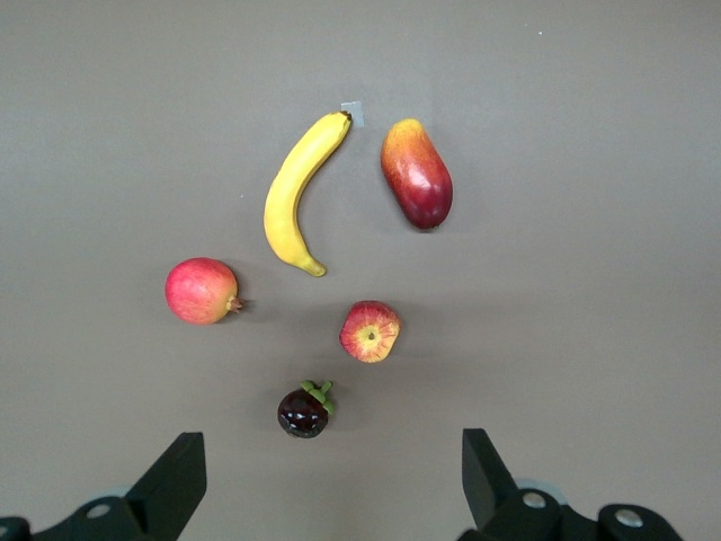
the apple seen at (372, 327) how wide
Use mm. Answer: Probably around 58 mm.
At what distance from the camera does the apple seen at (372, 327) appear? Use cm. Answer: 48.6 cm.
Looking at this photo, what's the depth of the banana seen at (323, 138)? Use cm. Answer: About 47.6 cm from the camera.
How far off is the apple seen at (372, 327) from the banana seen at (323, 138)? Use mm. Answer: It comes to 214 mm.
